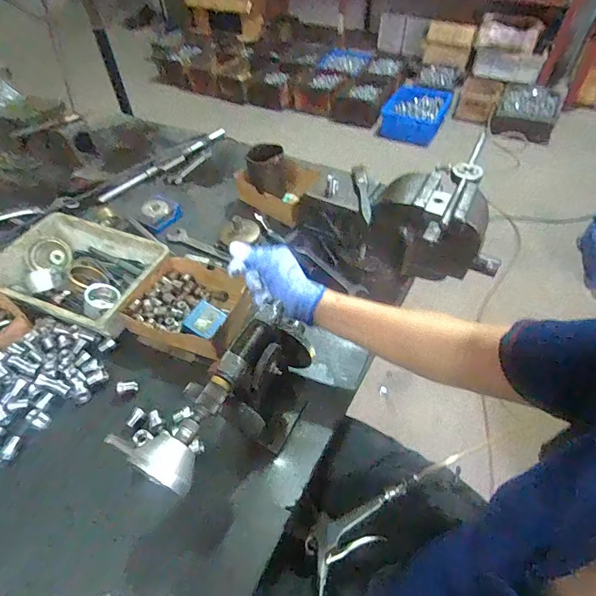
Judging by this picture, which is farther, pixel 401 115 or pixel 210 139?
pixel 401 115

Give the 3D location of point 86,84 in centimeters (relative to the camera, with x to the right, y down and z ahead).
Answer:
(-69.9, -70.3, 125.2)

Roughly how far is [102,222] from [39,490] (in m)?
0.472

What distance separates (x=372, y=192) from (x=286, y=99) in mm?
2193

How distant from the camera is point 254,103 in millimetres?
2599

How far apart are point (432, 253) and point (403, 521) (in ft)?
1.277

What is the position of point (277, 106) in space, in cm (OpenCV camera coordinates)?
(-14.0, -130.7, 258.8)

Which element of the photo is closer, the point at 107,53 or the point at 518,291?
the point at 107,53

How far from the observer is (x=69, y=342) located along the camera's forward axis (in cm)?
56.3

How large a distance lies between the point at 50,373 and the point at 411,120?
2269 millimetres

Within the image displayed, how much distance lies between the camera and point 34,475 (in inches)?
18.18

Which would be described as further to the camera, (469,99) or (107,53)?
(469,99)

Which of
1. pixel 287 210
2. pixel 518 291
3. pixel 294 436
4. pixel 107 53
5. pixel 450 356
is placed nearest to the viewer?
pixel 450 356

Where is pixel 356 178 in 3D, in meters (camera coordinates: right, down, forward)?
(0.100, -0.204, 0.647)

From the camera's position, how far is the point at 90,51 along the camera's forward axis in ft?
3.839

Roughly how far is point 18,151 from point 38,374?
0.590 meters

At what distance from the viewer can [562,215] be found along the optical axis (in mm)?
2407

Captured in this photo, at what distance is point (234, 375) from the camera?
13.59 inches

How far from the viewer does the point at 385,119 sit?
2.210m

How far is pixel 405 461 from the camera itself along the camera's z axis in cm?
56.6

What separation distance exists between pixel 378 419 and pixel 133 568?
0.842 meters

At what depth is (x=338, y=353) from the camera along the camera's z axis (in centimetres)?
55.7

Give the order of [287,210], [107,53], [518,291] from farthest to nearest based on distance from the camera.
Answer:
[518,291]
[107,53]
[287,210]
